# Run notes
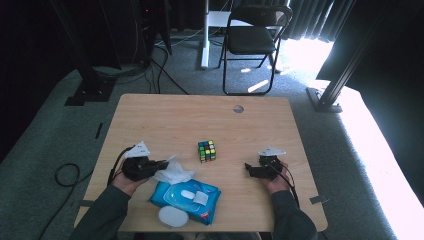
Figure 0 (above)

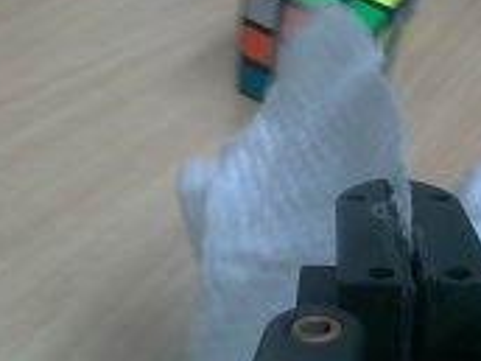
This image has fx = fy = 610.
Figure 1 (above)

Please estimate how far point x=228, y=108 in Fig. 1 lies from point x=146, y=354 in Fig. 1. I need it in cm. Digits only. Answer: 11.5
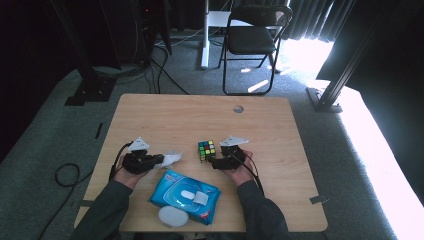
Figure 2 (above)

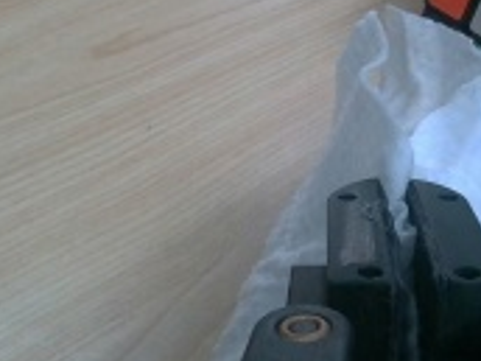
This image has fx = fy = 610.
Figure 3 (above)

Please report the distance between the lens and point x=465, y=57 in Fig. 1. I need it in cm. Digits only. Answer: 30.3
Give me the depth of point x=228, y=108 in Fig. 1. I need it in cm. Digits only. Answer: 27.0
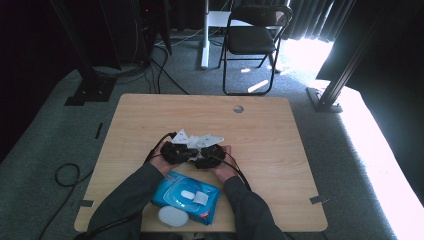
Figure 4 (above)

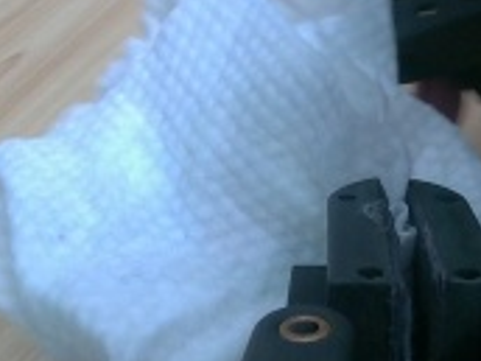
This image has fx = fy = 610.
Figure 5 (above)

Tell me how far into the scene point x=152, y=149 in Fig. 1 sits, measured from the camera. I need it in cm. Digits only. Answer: 25.4
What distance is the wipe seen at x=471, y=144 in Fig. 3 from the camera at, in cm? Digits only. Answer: 12.5
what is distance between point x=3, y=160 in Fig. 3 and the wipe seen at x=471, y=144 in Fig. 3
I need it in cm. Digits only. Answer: 14.5
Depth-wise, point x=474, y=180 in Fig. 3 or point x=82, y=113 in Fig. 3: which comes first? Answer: point x=474, y=180 in Fig. 3
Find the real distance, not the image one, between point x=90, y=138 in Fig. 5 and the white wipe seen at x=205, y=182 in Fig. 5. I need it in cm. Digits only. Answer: 2.4
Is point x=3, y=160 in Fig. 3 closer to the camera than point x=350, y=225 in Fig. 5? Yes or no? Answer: No
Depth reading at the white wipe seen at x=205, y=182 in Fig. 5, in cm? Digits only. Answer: 10.6
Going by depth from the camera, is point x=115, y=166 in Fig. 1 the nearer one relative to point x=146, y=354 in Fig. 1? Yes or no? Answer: No
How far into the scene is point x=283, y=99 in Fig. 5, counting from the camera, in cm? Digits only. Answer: 10.9
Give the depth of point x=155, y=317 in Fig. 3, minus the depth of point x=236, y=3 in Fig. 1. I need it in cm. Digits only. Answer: -13.9
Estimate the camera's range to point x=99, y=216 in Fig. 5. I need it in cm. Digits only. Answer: 10.6
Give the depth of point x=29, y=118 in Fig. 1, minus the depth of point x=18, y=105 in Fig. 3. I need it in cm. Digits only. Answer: 4.3
